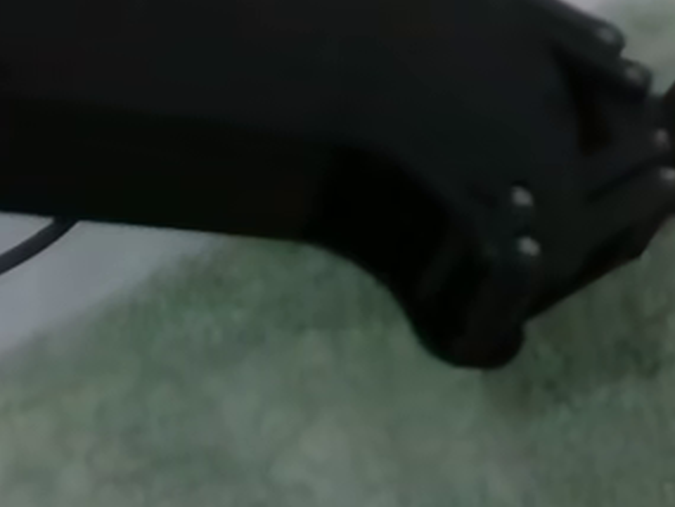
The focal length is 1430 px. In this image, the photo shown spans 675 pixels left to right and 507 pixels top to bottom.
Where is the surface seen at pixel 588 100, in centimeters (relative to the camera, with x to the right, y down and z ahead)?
(4.4, -2.7, 25.0)

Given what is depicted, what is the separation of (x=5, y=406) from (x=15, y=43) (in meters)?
0.086

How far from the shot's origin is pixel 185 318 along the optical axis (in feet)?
0.884

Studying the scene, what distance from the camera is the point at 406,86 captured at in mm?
225

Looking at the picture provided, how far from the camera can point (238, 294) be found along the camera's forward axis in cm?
27.1

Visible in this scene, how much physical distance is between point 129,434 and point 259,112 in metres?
0.074

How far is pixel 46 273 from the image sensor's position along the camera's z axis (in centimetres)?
27.9

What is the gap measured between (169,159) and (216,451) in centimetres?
6.3

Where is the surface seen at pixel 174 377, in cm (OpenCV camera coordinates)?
(-3.0, 2.3, 26.3)

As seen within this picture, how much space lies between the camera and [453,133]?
22.4 centimetres

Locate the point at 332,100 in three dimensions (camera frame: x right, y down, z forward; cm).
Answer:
(-0.1, -2.3, 21.9)

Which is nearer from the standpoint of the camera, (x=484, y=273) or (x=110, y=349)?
(x=484, y=273)

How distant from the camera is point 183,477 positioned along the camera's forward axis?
0.826 feet

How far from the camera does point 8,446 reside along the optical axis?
25.9 cm

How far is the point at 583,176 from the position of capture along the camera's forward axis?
23.4cm

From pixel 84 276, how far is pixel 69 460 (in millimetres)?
39

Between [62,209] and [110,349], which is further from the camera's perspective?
[110,349]

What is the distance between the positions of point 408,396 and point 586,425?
3.2cm

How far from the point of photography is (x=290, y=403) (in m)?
0.257

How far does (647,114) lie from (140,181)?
0.092 meters
